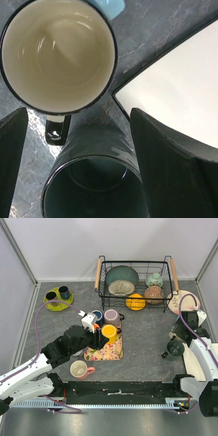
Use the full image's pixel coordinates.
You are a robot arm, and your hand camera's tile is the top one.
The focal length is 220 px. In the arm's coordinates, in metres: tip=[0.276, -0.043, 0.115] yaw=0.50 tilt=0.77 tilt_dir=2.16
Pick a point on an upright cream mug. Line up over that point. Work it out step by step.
Upright cream mug: at (58, 53)
Spot straight below the gripper: (80, 107)
Gap right in the picture ~ -0.032 m
Gap up in the picture ~ 0.042 m
Picture right, in the arm's axes = (cos(yaw), sin(yaw)) = (cos(0.50), sin(0.50)) = (0.878, 0.479)
Picture up, in the arm's axes = (-sin(yaw), cos(yaw)) = (-0.479, 0.878)
Move = gap right * picture right + gap up * picture up = -0.032 * (0.878, 0.479) + 0.042 * (-0.479, 0.878) = (-0.048, 0.022) m
New position = tip + move = (0.276, -0.043) + (-0.048, 0.022) = (0.228, -0.021) m
Distance to move = sqrt((-0.048)**2 + 0.022**2) = 0.053 m
Lined up to begin with (within 0.02 m)? 0.053 >= 0.02, so no
